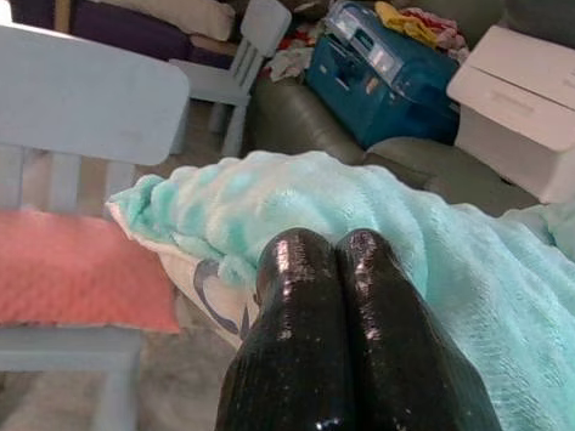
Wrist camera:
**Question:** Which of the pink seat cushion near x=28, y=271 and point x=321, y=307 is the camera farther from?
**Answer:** The pink seat cushion near x=28, y=271

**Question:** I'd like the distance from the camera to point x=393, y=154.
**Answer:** About 107.9 centimetres

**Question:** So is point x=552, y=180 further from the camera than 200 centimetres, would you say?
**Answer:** No

